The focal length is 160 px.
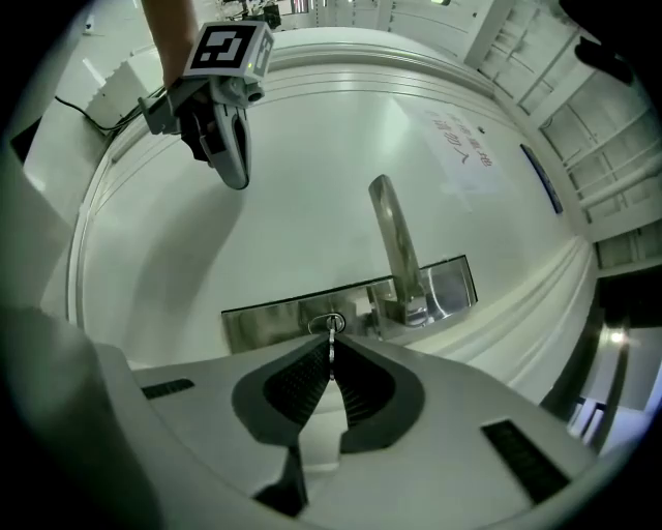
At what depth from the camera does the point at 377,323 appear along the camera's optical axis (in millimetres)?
159

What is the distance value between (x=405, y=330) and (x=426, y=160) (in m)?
0.267

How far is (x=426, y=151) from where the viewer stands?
22.0 cm

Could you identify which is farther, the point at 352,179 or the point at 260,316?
the point at 352,179

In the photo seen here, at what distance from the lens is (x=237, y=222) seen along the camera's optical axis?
0.193 meters

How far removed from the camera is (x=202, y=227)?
0.191m

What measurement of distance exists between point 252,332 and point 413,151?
36.0 cm

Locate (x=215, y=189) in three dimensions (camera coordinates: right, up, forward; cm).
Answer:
(-18.7, 11.4, 20.2)

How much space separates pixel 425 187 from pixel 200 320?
1.231ft

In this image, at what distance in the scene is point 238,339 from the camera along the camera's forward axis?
0.158m

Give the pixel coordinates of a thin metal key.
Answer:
(332, 334)

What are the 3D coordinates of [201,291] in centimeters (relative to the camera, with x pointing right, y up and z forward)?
(-17.9, -4.1, 17.4)

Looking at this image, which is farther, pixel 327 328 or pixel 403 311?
pixel 327 328

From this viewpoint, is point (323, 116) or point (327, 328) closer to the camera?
point (327, 328)

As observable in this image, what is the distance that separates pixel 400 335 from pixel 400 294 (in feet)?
0.238

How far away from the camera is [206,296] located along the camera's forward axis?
173mm

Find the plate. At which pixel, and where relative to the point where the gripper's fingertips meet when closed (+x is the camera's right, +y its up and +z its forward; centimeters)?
[270, 319], offset (-6.2, -1.1, 5.5)

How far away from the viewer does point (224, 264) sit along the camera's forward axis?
0.182 metres

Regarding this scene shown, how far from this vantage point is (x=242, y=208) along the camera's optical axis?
0.197 m
